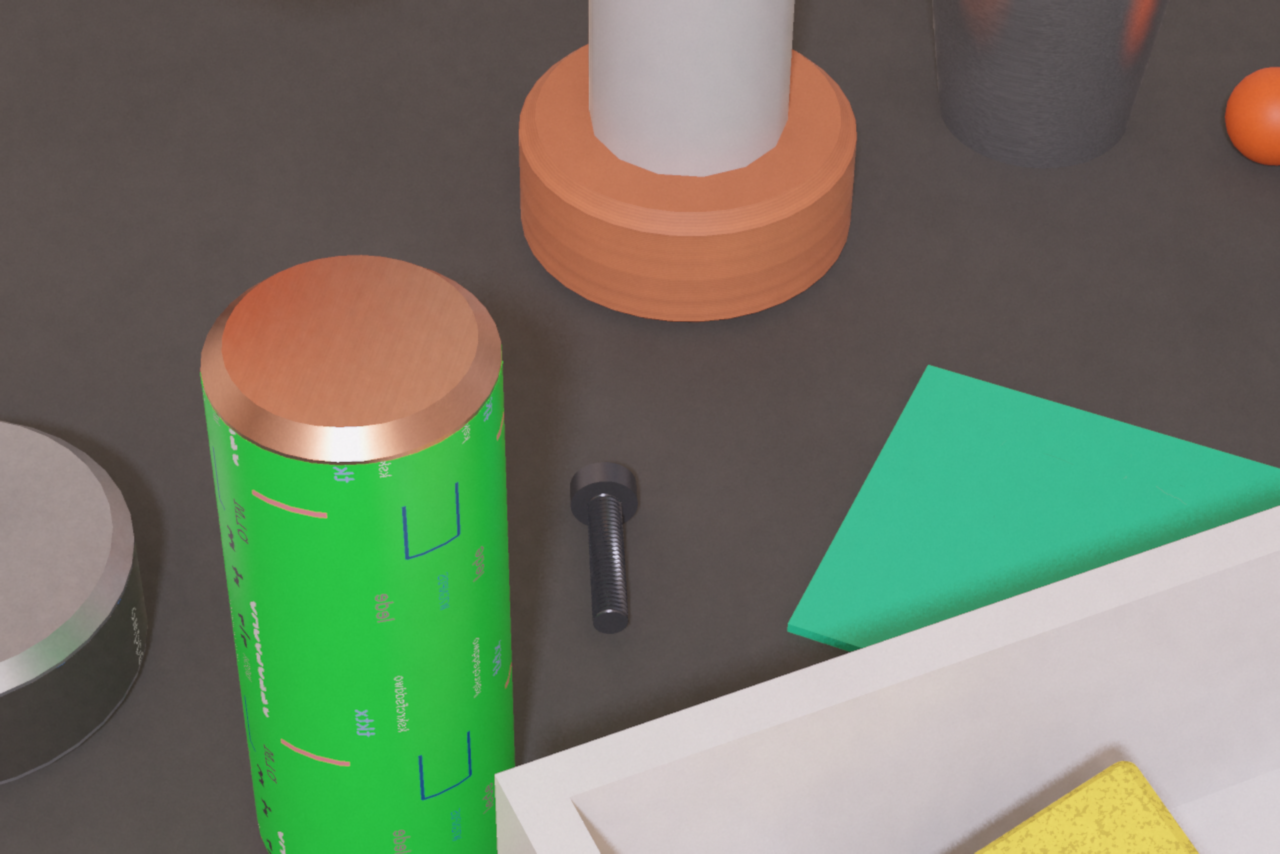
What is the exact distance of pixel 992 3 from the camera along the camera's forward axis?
731 millimetres

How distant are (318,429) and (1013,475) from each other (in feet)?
0.75

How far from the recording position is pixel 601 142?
2.358 feet

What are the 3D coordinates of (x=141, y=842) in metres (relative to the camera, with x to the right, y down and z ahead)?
(-0.102, 0.085, 0.609)

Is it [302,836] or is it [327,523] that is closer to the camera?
[327,523]

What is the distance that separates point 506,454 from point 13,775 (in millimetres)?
141

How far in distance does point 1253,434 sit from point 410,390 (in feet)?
0.86

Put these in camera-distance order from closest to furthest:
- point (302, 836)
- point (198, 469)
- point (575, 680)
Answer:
point (302, 836) → point (575, 680) → point (198, 469)

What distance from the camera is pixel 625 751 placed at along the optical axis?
0.53 meters

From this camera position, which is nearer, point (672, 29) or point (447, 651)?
point (447, 651)

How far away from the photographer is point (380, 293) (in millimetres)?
529

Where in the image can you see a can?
(365, 554)

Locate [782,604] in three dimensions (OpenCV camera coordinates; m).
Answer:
(0.032, 0.039, 0.658)

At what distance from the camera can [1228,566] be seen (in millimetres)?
563

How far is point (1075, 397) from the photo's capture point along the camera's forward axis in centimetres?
70.7

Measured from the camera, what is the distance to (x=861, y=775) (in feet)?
1.82

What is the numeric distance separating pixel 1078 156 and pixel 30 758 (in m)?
0.32

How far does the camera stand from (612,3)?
68.6 cm
